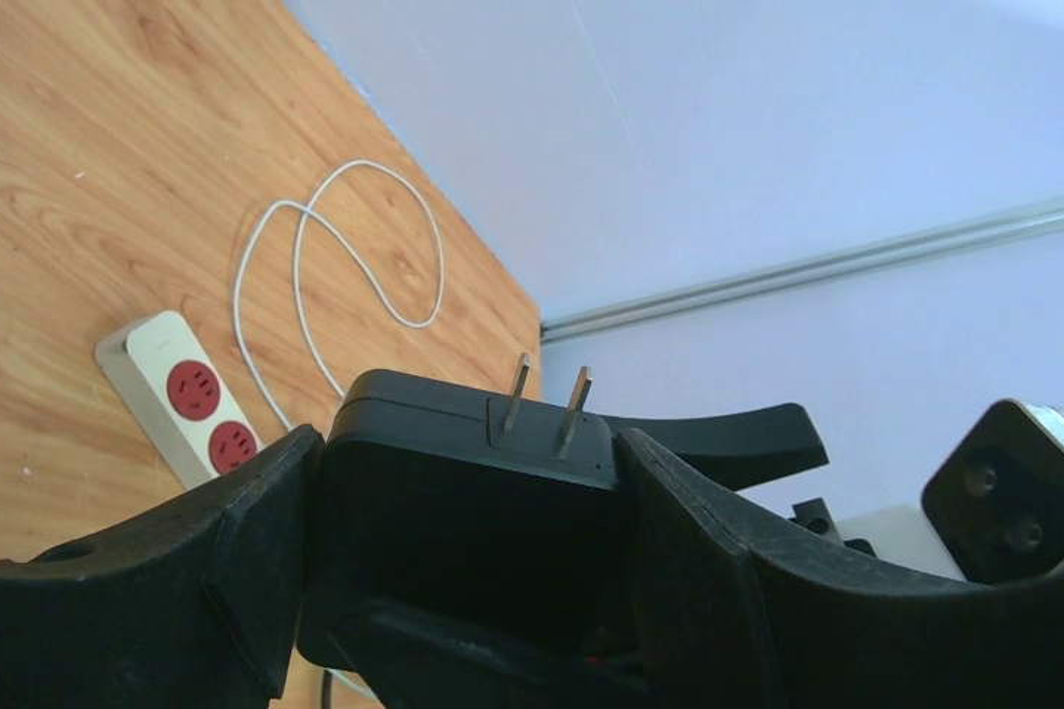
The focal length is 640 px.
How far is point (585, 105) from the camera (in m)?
0.685
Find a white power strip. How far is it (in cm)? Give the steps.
Pixel: (154, 362)
Edges: (139, 422), (216, 373)
Size in pixels = √((216 − 139)² + (422 − 373)²) = 91 px
Real size ≈ 5.1 cm
Distance = focal length × real size / size in pixels = 640 × 5.1 / 91 = 35.9 cm
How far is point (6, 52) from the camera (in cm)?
34.9
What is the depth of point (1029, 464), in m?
0.154
